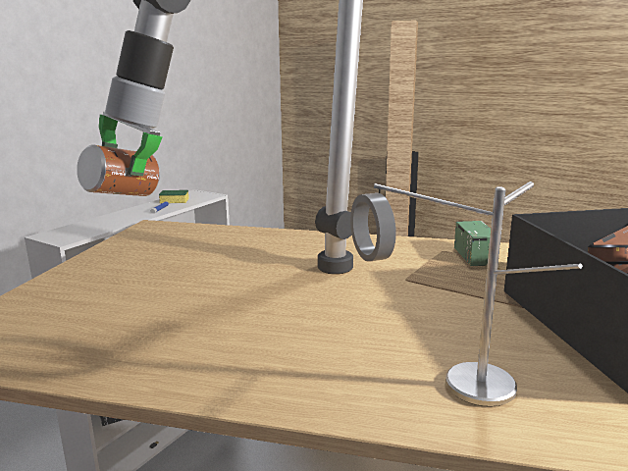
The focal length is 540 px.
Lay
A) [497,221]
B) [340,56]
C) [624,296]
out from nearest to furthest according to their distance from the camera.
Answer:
1. [497,221]
2. [624,296]
3. [340,56]

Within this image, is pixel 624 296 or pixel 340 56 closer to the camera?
pixel 624 296

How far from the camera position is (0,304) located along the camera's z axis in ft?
3.670

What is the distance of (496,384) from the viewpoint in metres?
0.809

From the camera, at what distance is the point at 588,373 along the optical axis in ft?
2.819

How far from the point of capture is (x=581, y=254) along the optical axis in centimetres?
89.1

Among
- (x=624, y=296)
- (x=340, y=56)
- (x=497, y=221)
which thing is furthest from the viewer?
(x=340, y=56)

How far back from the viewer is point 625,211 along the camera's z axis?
3.726 feet

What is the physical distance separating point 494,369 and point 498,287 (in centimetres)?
36.4

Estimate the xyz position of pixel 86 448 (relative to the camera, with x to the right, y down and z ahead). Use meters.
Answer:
(-0.726, 0.683, 1.740)

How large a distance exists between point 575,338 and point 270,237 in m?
0.840

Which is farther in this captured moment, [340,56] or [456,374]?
[340,56]

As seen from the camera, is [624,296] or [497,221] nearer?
[497,221]

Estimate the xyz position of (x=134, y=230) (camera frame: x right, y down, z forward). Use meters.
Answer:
(-0.526, -0.016, 1.599)

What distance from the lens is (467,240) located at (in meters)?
1.311

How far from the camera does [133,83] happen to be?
822mm

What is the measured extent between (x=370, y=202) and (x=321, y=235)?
79.6 cm

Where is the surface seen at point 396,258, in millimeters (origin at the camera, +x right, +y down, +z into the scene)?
(207, 57, 1355)

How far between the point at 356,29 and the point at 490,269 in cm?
62.8

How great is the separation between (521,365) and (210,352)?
0.516 m

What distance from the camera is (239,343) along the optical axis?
95.7 cm

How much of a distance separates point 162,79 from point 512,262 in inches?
29.72

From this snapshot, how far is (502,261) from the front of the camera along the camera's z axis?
52.36 inches
